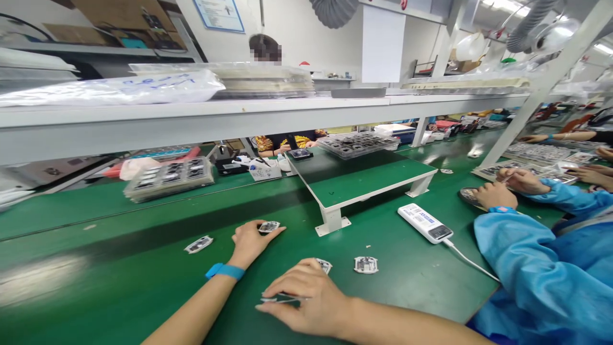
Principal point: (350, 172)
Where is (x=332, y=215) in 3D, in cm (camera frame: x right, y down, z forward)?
(-4.4, 14.0, 37.2)

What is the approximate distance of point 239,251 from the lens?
340mm

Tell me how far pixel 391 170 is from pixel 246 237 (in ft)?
1.504

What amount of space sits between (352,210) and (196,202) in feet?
1.970

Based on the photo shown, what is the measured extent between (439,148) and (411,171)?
1.058 metres

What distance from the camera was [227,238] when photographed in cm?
42.2

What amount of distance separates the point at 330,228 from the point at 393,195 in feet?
0.883

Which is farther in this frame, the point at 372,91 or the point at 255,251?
the point at 255,251

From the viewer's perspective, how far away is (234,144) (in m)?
2.722

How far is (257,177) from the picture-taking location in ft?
2.227

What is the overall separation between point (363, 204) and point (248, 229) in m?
0.328

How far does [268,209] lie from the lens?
0.525 metres

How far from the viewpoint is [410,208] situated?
1.548ft

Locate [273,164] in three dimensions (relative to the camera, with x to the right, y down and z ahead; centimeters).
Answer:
(-33.4, -4.3, 66.0)

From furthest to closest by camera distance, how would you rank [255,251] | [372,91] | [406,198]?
[406,198], [255,251], [372,91]

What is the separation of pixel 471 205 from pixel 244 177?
978 millimetres

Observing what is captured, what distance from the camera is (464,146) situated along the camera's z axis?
5.321 ft

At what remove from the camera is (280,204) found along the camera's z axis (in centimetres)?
55.0

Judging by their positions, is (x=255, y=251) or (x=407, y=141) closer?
(x=255, y=251)

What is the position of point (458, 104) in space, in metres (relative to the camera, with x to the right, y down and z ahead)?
(0.286, -0.239, 0.401)

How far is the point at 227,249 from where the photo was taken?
0.405 m

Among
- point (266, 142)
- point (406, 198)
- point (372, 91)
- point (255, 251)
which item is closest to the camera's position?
point (372, 91)

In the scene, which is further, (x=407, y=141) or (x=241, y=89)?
(x=407, y=141)
